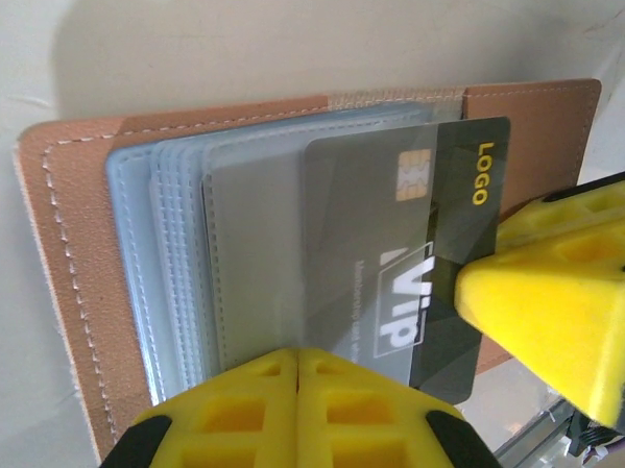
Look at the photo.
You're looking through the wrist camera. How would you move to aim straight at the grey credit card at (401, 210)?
0.023 m right, 0.033 m up
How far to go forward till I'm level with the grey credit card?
0.015 m
